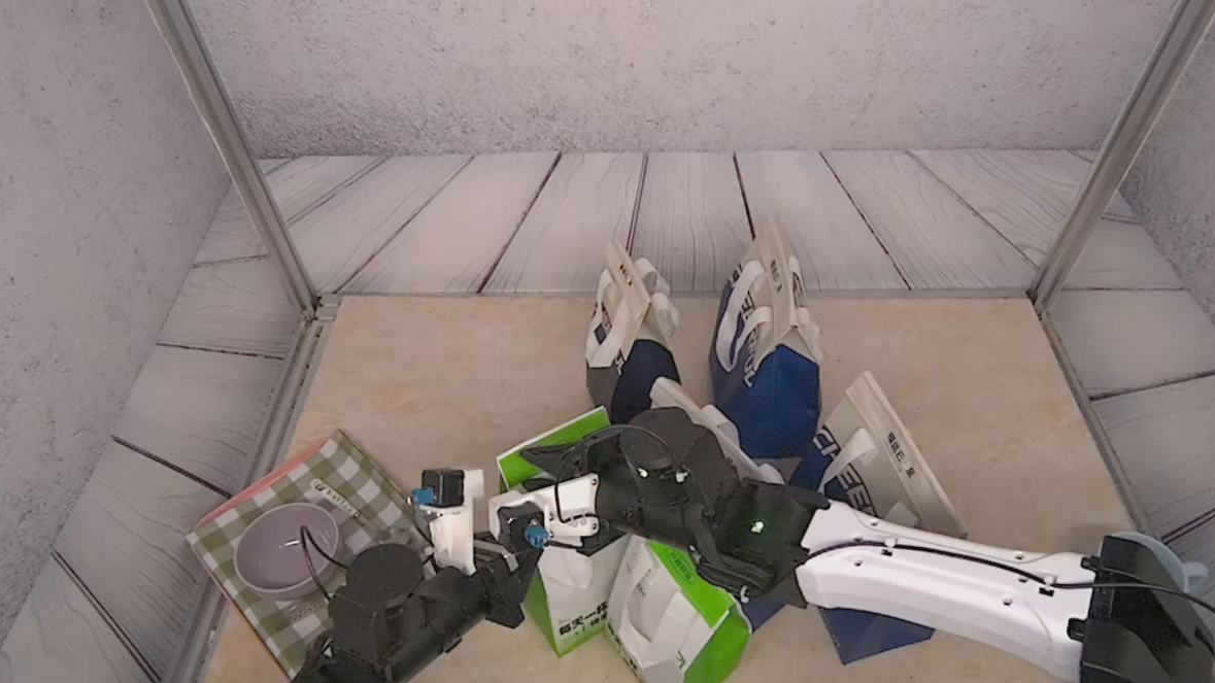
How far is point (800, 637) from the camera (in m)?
0.885
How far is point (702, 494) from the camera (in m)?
0.565
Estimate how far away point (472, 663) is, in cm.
87.1
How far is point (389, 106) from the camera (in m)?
1.025
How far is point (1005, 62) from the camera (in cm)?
98.0
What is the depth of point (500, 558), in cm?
67.1
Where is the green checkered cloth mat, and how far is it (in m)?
(330, 475), 1.023 m
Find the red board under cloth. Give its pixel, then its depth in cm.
(331, 438), 105.3 cm
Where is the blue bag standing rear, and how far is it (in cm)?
(767, 382), 94.7 cm
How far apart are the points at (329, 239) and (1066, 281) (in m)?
1.141
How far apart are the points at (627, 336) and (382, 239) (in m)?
0.507
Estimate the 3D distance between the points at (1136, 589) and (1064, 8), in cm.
74.2
